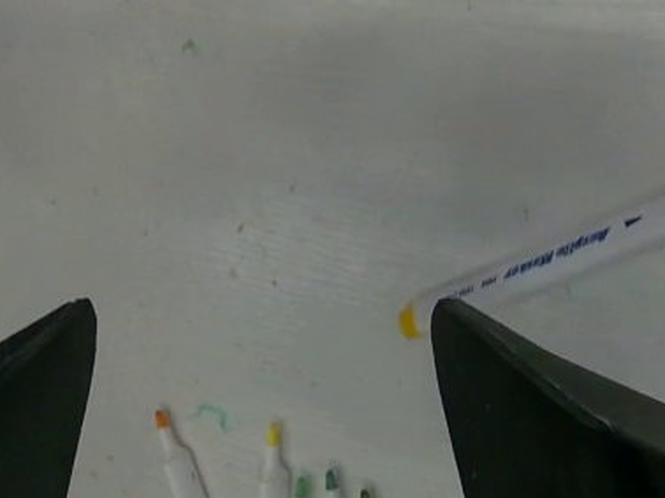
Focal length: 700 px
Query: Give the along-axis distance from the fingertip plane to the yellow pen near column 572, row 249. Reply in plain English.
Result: The approach-axis offset between the TCP and the yellow pen near column 572, row 249 is 0.043 metres.
